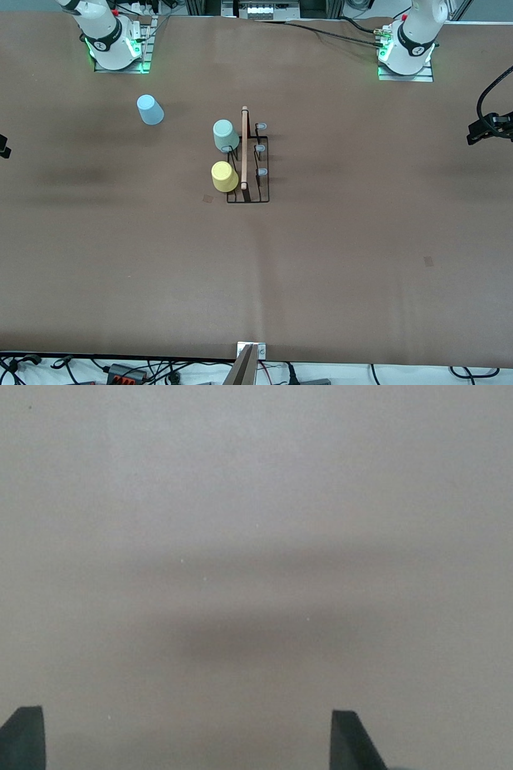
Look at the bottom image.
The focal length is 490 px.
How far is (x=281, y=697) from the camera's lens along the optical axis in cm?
57.3

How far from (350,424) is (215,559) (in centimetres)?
20.4

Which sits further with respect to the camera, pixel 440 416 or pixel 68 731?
pixel 68 731

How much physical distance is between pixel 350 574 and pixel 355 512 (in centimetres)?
6.8

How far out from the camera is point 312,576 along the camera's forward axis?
54.6 cm

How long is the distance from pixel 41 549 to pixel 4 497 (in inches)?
2.73

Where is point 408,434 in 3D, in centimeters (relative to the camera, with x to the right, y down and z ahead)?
(16.2, -15.3, 52.1)

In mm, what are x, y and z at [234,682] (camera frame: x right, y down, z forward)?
(-26, 119, 566)

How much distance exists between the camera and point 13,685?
554mm

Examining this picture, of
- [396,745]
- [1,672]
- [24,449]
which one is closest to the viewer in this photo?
[24,449]

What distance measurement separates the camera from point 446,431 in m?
0.522

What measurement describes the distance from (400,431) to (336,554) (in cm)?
14.8

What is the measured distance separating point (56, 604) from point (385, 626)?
1.218 ft

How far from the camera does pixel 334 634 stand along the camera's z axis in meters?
0.561

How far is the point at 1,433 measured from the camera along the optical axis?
496 millimetres

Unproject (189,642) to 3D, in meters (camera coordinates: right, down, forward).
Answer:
(-0.077, 0.073, 0.554)

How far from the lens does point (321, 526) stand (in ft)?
1.757

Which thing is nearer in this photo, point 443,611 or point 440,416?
point 440,416

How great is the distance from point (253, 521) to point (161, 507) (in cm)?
10.1

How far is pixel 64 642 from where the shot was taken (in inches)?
21.52

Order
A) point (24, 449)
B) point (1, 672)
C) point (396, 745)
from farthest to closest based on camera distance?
point (396, 745) > point (1, 672) > point (24, 449)

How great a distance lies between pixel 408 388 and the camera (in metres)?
0.511

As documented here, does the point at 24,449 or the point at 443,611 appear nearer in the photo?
the point at 24,449
